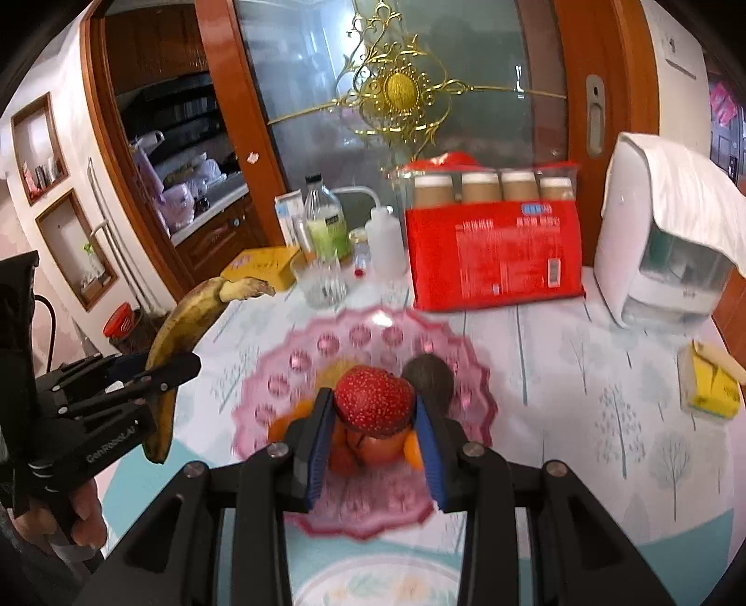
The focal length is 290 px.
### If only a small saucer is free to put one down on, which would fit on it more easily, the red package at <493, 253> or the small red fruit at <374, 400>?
the small red fruit

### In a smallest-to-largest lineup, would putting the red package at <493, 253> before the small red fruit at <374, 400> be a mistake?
yes

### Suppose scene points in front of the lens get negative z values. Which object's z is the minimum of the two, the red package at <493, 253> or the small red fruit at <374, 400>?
the red package

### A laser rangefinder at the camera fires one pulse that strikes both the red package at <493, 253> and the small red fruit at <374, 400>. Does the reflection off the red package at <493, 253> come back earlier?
no

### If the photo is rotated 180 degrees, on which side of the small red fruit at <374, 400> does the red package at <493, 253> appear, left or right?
left

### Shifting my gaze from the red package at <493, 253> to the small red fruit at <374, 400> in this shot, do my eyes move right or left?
left

